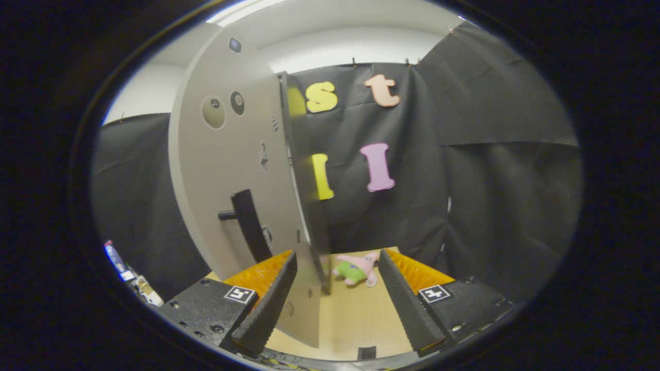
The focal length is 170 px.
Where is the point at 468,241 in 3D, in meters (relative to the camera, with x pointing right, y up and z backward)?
(0.837, -0.357, -0.768)

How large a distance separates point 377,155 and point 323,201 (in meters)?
0.47

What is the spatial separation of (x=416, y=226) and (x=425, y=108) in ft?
2.97

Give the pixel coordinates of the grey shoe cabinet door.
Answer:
(232, 170)

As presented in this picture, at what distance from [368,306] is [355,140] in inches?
38.27

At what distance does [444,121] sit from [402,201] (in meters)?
0.65

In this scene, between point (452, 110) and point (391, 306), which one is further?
point (452, 110)

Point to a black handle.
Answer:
[250, 224]

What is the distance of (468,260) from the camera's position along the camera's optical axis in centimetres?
73.9

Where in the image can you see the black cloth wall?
[490,180]

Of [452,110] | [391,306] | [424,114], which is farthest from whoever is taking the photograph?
[424,114]

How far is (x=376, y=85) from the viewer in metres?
0.86

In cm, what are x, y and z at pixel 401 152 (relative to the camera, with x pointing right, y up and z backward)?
(40.2, 27.8, -94.2)

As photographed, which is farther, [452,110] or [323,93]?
[323,93]

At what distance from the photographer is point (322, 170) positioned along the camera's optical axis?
40.61 inches

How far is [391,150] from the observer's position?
3.100ft

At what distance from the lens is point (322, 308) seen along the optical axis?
507mm

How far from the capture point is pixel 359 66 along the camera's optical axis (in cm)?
84.8

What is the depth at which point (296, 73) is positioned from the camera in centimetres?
91.5

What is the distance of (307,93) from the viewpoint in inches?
36.77
